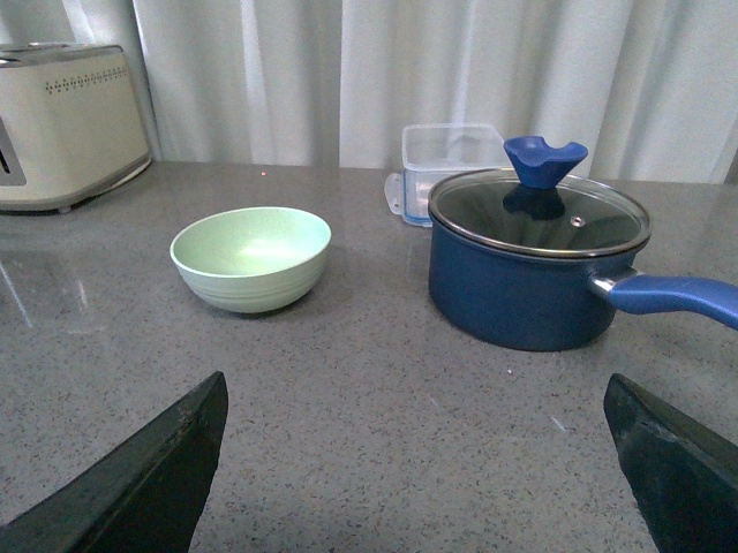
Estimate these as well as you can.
- Would a 19 centimeters advance of the TCP along its approach vector fall short of the green bowl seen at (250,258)? (yes/no)
- Yes
- Find the left/right offset of the green bowl relative to the tips of the gripper. Give it in centimetres.
- Left 12.3 centimeters
